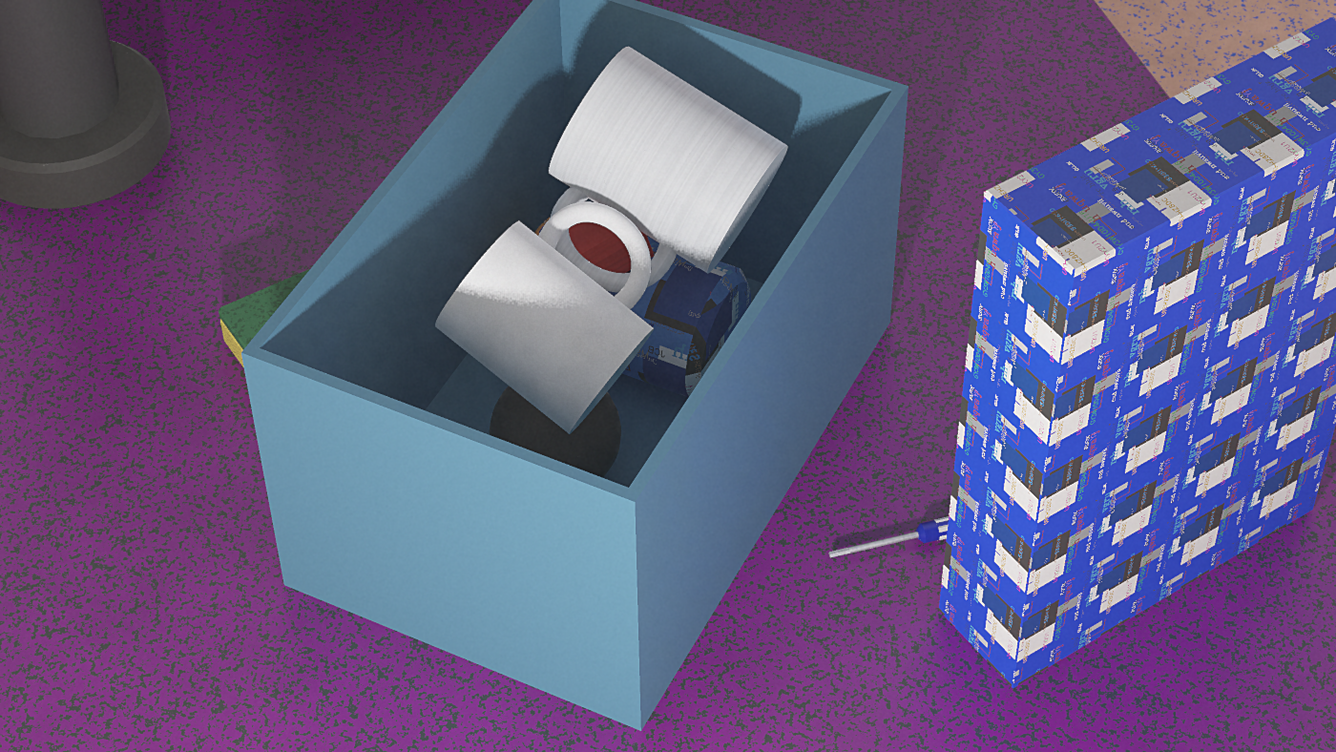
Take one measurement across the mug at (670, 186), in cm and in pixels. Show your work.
Real span ≈ 9.9 cm
Edges: (569, 123), (740, 230)
Span in pixels = sqrt((740 - 569)^2 + (230 - 123)^2) = 202 px
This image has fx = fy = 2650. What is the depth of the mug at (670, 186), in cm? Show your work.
Depth = focal length * real span / span in pixels = 2650 * 9.9 / 202 = 129.9 cm
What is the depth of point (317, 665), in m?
1.291
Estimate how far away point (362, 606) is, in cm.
130.4
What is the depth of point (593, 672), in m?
1.247
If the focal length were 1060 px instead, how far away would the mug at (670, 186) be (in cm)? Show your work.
Depth = focal length * real span / span in pixels = 1060 * 9.9 / 202 = 52.0 cm
